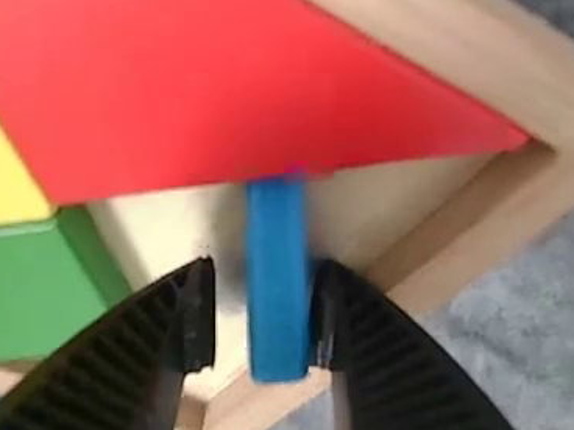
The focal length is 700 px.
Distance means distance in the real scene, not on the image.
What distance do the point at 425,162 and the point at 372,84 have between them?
0.02 metres

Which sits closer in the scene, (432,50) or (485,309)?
(432,50)

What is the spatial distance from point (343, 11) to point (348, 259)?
5.3cm

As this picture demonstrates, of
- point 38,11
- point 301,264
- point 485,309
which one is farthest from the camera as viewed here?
point 485,309

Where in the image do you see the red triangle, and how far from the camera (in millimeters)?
(148,47), 85 millimeters

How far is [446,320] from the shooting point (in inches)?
5.46

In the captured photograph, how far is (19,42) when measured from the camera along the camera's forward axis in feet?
0.28

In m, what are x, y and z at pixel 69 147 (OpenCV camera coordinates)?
(-0.030, -0.009, 0.097)

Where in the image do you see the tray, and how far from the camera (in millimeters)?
[571, 134], 92 millimeters

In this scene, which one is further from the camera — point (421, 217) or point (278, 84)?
point (421, 217)

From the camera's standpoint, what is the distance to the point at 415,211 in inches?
4.49

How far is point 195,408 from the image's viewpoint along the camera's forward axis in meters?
0.16

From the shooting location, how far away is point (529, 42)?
0.272 ft

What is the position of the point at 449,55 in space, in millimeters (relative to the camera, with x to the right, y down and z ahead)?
(20, -19, 84)

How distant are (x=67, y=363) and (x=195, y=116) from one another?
0.04 metres

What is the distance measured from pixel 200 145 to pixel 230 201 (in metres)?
0.02

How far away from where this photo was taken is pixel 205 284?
115mm

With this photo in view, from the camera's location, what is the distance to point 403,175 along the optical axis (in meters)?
0.11

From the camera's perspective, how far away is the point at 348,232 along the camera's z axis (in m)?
0.12
